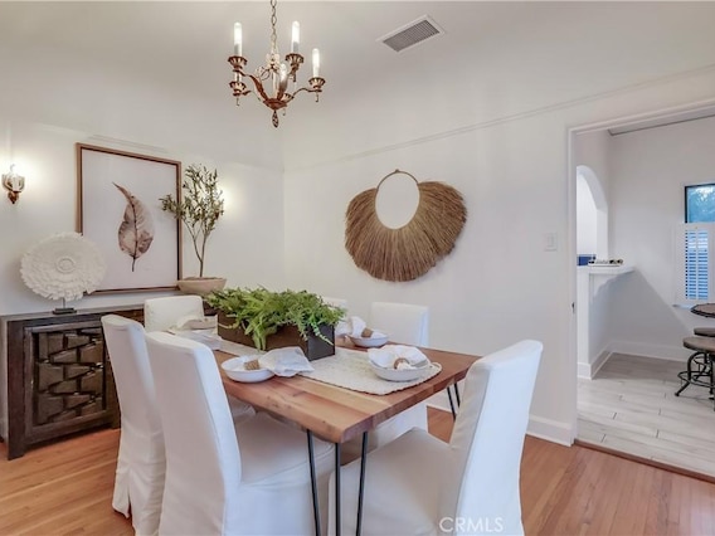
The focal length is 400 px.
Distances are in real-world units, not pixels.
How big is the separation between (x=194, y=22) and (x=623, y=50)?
8.68ft

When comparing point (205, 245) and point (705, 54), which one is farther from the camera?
point (205, 245)

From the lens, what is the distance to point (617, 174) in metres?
5.14

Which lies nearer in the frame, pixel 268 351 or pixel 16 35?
pixel 268 351

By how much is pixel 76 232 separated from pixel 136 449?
6.43 ft

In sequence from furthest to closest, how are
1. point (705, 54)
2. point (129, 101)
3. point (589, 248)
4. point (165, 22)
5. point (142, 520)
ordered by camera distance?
point (589, 248)
point (129, 101)
point (165, 22)
point (705, 54)
point (142, 520)

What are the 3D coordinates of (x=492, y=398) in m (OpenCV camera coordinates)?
(0.38, 0.37, 1.13)

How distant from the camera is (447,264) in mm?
3194

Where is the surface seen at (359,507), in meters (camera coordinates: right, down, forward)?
(0.01, 0.77, 1.28)

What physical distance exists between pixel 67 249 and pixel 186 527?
7.08 ft

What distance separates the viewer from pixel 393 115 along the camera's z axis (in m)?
3.50

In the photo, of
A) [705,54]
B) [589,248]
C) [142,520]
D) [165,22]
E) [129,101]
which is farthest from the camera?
[589,248]

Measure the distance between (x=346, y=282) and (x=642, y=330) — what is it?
12.4 ft

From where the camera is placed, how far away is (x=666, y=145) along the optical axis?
4805 millimetres

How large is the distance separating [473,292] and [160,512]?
2370mm

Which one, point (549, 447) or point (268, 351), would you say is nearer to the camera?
point (268, 351)

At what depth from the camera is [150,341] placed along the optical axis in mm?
1391

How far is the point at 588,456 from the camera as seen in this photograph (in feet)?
7.99

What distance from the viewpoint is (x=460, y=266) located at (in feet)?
10.3

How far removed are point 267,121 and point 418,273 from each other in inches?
94.5

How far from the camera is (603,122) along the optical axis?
2.44 m

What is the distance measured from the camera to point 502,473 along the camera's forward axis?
1.30 meters

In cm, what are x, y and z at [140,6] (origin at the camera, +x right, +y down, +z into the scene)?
(-130, -157, 238)
